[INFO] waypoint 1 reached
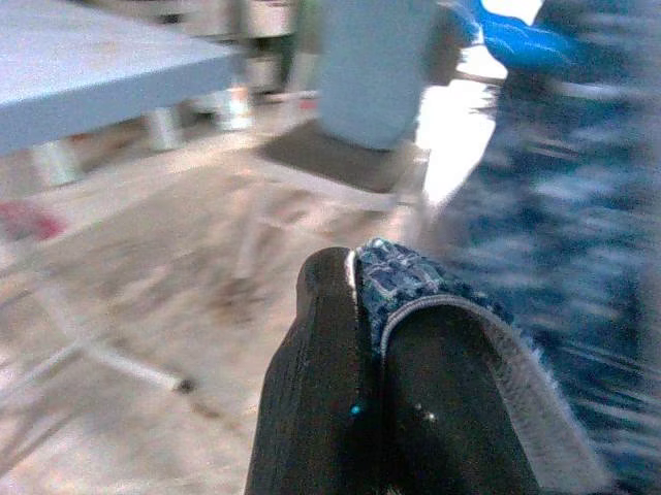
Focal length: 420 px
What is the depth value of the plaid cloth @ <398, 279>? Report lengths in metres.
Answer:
0.076 metres
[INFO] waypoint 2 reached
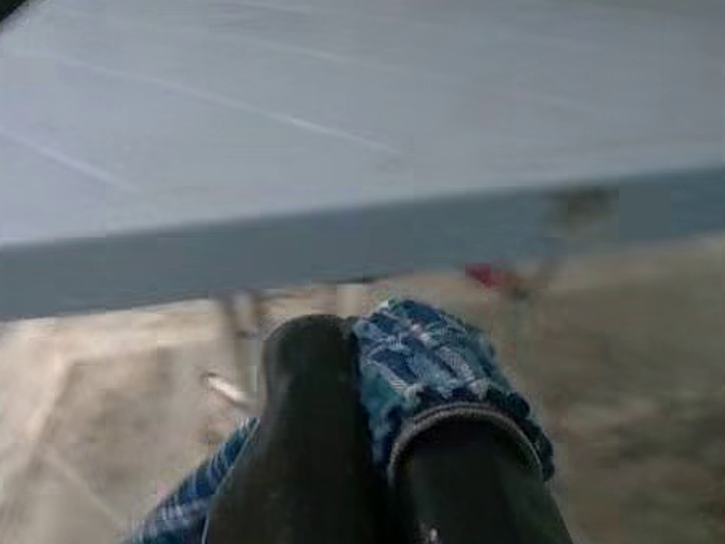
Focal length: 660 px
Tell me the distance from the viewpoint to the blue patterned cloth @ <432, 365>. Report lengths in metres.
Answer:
0.075 metres
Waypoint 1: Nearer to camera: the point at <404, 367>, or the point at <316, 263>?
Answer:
the point at <404, 367>
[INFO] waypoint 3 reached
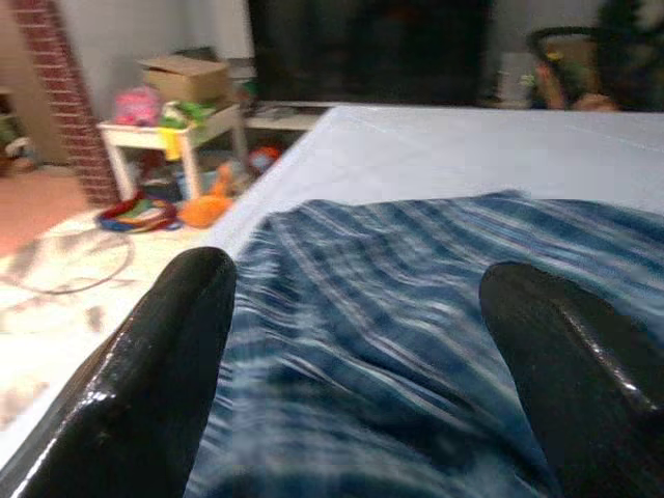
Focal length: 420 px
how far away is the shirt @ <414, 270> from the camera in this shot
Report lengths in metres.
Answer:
0.305 metres
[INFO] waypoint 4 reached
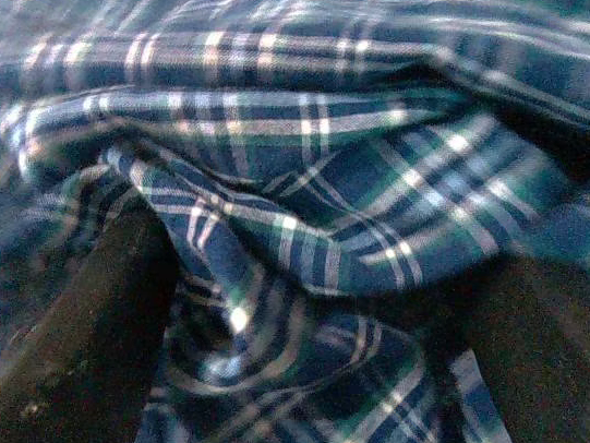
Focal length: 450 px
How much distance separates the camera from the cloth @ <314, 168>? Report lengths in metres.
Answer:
0.073 metres
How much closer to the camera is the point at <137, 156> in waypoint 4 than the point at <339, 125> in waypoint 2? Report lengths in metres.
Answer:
0.299 metres
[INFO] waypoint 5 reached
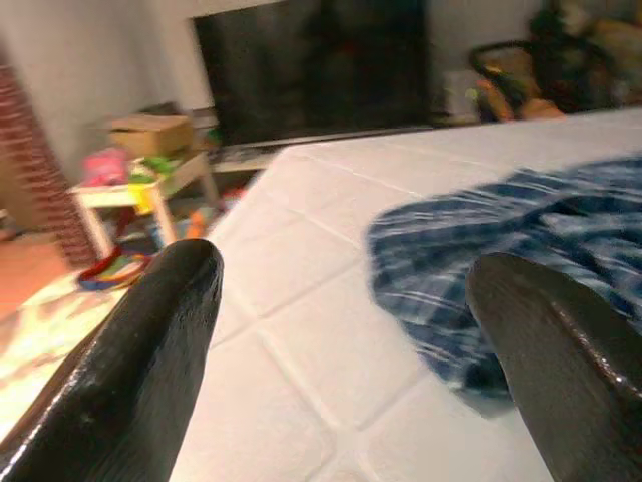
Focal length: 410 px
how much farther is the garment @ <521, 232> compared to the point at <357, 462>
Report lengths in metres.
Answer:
0.047 metres
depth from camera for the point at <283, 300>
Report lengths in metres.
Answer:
0.298 metres
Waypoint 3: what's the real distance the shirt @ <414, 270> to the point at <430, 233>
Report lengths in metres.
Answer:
0.054 metres
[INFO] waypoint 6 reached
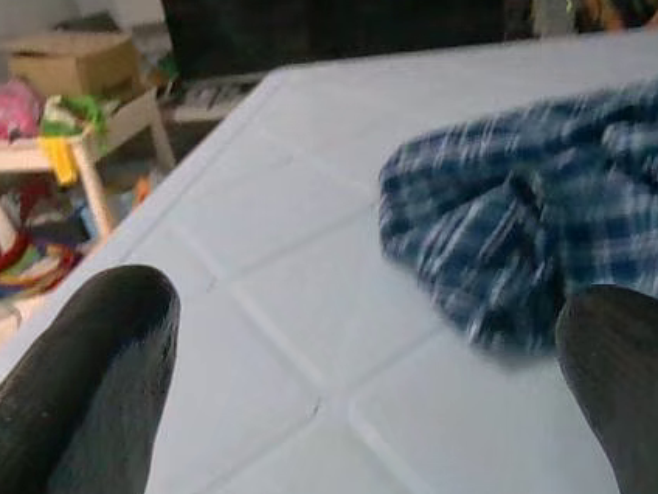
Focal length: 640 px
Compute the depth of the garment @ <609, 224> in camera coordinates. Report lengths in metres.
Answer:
0.230 metres
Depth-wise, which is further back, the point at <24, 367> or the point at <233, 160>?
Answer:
the point at <233, 160>
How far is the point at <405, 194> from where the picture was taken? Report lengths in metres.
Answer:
0.319 metres
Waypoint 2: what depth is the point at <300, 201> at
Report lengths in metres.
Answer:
0.298 metres
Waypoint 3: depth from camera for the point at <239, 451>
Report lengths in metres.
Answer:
0.182 metres
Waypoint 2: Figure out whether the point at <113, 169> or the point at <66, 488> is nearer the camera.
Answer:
the point at <113, 169>
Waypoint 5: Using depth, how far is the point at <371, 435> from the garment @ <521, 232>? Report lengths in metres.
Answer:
0.135 metres
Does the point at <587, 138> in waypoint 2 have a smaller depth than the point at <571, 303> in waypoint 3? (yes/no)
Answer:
no
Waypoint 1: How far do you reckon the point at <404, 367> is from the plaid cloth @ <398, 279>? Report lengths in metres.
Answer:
0.019 metres
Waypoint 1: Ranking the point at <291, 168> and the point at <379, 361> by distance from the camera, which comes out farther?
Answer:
the point at <291, 168>
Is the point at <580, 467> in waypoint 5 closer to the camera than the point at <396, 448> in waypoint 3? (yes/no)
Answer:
yes
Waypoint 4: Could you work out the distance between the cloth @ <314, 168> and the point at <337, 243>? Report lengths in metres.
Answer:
0.013 metres
